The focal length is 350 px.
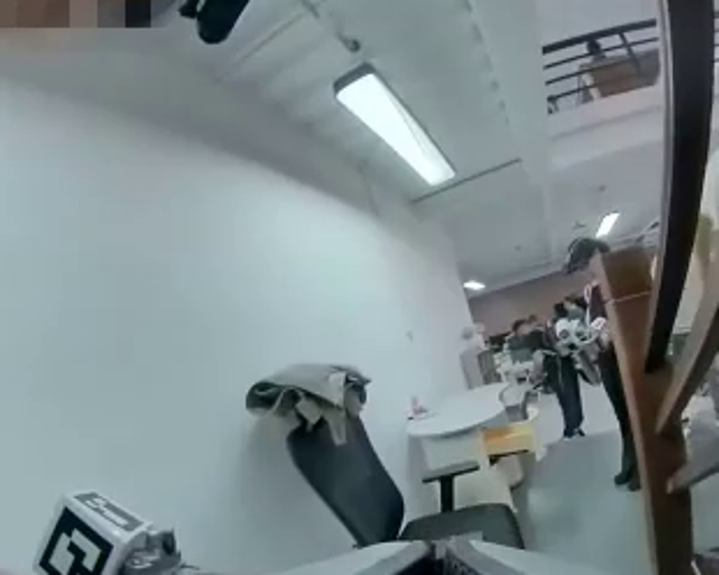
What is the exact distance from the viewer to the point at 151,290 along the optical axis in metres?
1.068

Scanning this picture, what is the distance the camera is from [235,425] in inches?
43.99

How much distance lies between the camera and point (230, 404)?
1.135 metres

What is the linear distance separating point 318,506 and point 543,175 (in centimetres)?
292.9

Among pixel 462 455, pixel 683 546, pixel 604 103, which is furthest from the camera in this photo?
pixel 604 103

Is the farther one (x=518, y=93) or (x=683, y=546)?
(x=518, y=93)

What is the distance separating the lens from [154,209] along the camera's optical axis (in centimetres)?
116.6

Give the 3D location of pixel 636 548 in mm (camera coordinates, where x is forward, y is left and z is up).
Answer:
(972, -1207, -1133)

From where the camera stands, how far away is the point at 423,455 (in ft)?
6.440

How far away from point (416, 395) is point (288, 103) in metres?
1.878

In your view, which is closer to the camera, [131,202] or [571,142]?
[131,202]

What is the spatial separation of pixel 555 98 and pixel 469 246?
1.971 meters

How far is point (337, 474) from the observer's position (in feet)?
3.306

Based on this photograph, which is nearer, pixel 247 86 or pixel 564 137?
pixel 247 86

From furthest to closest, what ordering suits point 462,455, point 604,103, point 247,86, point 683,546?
point 604,103
point 247,86
point 462,455
point 683,546

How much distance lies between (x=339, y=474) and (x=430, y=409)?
1.237 metres

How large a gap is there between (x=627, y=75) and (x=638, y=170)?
2.960 ft

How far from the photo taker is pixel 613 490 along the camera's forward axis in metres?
1.493

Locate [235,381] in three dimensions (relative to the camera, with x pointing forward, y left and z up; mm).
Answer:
(1191, 436, -309)

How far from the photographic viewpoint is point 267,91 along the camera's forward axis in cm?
176.9

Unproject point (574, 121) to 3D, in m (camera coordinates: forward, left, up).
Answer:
(2.467, -1.635, 1.421)

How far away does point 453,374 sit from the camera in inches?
114.18

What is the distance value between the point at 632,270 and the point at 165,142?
1666 mm
